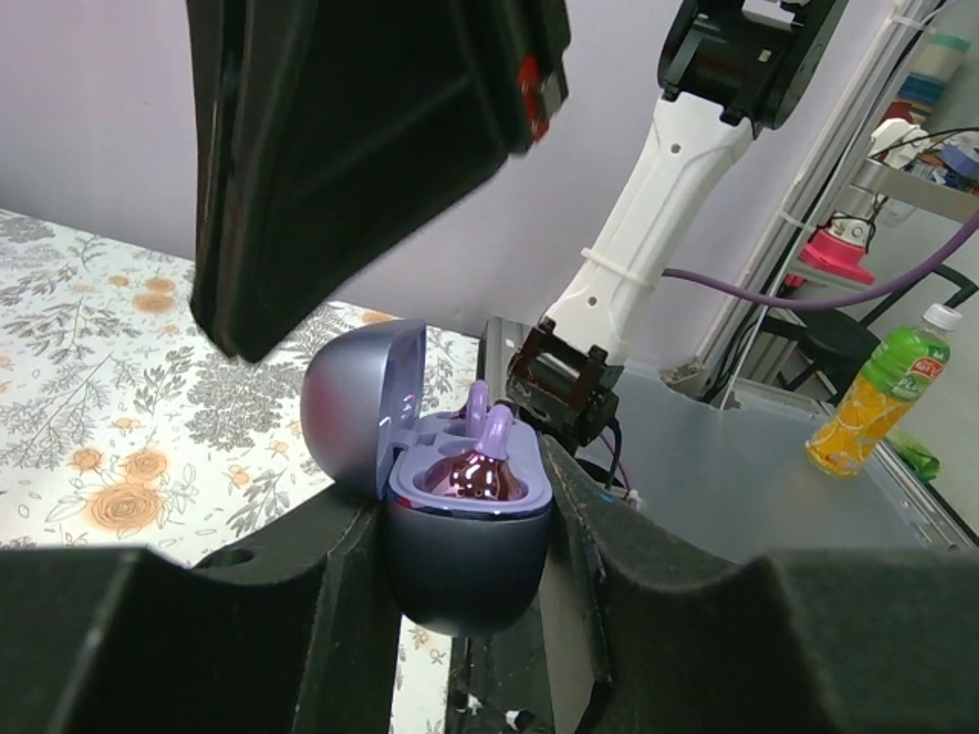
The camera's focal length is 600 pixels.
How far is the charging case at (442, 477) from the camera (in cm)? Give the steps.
Physical span ≈ 5.3 cm
Endpoints: (357, 329), (522, 614)
Span in the image = √((522 - 357)² + (614 - 329)²) = 329 px
Depth = focal length × physical span / span in the image = 600 × 5.3 / 329 = 9.7 cm
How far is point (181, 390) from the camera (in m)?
0.516
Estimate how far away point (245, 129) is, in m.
0.116
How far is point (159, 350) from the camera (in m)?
0.555
